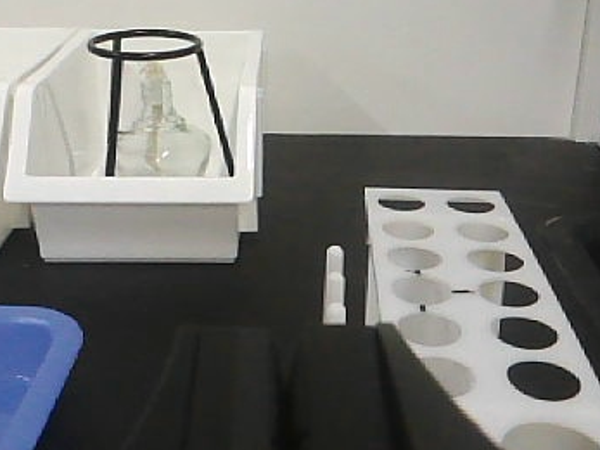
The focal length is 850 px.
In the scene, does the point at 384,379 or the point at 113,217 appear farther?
the point at 113,217

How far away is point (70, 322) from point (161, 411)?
1.177 feet

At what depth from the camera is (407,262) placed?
0.366 m

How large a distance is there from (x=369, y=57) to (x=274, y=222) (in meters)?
0.231

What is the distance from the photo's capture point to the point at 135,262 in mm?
565

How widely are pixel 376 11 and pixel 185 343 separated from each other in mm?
688

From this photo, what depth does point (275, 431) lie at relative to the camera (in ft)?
0.302

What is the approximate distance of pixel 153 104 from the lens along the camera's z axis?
1.966 feet

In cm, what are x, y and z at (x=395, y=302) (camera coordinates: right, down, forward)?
(3.7, 3.0, 33.5)

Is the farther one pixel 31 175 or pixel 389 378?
pixel 31 175

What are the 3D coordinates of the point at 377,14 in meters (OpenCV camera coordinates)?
(0.071, -0.190, 0.762)

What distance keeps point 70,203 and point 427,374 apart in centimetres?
44.6

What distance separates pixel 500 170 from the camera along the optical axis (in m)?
0.728

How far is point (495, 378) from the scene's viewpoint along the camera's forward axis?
11.48 inches

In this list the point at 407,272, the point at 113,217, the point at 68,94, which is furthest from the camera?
the point at 68,94

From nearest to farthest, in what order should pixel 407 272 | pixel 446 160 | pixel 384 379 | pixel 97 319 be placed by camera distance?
pixel 384 379 < pixel 407 272 < pixel 97 319 < pixel 446 160

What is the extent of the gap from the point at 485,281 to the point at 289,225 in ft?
0.929

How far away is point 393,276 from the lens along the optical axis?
1.159 ft

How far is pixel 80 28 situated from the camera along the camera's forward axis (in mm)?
766

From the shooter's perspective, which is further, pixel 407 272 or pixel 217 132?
pixel 217 132

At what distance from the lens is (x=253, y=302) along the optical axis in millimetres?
522

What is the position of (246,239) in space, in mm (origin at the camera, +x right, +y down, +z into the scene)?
(-37, 11, 599)

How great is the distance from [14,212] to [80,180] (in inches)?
3.59
